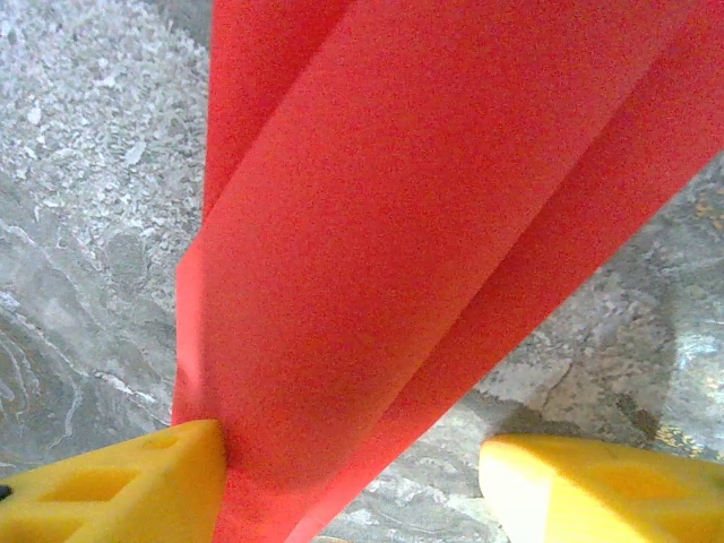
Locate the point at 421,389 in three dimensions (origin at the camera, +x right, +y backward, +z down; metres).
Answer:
(0.011, -0.083, 0.022)

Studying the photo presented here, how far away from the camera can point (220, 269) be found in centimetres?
8.1

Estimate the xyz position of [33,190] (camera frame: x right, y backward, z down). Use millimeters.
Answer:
(-70, -93, -17)

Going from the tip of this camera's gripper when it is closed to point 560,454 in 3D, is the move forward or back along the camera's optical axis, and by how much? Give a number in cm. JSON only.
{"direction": "back", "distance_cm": 2.0}

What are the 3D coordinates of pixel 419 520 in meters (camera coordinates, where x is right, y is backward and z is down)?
(0.013, -0.101, 0.057)

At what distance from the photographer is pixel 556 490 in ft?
0.23

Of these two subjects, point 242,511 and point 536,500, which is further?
point 242,511

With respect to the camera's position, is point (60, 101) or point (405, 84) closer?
point (405, 84)

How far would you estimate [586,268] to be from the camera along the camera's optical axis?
0.07 m

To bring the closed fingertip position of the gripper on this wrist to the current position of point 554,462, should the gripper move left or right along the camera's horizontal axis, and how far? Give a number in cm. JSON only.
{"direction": "right", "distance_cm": 3.1}

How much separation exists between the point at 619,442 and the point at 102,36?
0.388 feet

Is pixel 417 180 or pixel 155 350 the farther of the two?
pixel 155 350

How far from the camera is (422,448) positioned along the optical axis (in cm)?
9.3

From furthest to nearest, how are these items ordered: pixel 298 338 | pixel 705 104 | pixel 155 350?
pixel 155 350
pixel 298 338
pixel 705 104

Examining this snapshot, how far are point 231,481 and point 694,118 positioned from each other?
0.11 m

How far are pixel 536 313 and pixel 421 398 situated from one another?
27mm

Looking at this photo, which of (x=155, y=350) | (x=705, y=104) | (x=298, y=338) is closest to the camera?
(x=705, y=104)

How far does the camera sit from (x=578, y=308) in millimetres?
74

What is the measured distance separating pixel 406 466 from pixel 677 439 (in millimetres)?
51

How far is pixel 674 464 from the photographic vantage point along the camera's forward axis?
0.226 feet

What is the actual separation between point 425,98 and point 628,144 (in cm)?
2.9

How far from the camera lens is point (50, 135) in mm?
87

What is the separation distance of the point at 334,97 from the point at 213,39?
2.5 centimetres

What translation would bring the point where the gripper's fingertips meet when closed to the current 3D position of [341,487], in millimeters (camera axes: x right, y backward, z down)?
(-6, -3, 12)

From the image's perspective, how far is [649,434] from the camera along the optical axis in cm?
7.9

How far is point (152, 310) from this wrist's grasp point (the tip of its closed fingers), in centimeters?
5.5

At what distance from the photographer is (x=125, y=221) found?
0.09m
